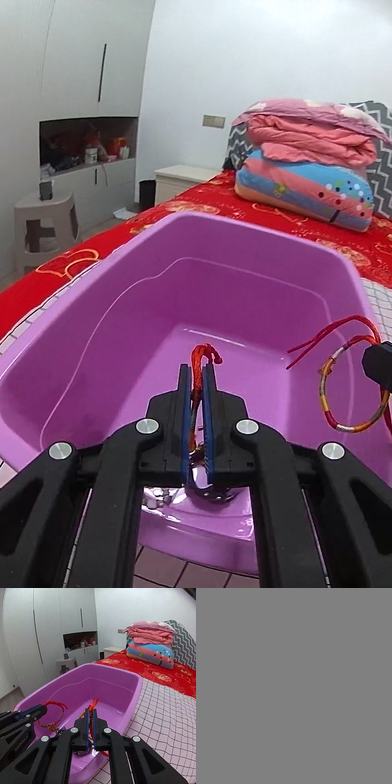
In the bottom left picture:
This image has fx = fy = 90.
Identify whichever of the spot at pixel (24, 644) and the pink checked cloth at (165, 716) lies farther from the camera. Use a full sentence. Between the spot at pixel (24, 644) and the pink checked cloth at (165, 716), the more distant from the lens is the spot at pixel (24, 644).
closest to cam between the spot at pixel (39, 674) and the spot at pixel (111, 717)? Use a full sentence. Out of the spot at pixel (39, 674) and the spot at pixel (111, 717), closest to the camera is the spot at pixel (111, 717).
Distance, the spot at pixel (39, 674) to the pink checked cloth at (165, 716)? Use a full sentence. The Euclidean distance from the spot at pixel (39, 674) to the pink checked cloth at (165, 716) measures 68.2 inches.
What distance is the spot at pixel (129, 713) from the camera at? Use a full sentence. The spot at pixel (129, 713) has a depth from the camera of 6.6 inches.
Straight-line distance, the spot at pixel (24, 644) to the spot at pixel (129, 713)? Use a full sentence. Going straight from the spot at pixel (24, 644) to the spot at pixel (129, 713) covers 62.4 inches.
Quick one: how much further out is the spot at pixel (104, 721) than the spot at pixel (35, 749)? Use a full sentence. Subtracting the depth of the spot at pixel (35, 749) from that of the spot at pixel (104, 721) gives 2.0 inches.
